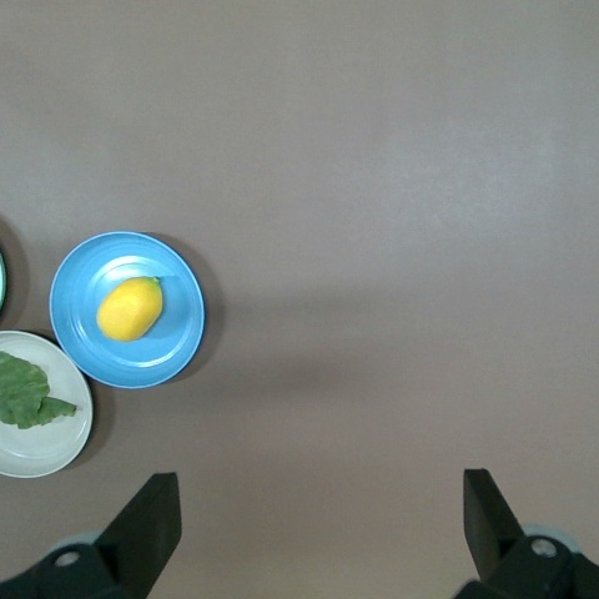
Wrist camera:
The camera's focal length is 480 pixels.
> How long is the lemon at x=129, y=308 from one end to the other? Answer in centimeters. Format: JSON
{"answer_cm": 8.7}
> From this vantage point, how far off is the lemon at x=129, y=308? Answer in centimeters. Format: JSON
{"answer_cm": 55.7}
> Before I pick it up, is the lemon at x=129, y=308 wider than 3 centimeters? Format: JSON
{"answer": true}
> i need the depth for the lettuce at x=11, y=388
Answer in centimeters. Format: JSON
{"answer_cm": 62.8}
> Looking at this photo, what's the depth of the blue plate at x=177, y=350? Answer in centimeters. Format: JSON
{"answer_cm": 61.3}
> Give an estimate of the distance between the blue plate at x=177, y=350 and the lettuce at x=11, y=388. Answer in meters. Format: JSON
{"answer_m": 0.232}
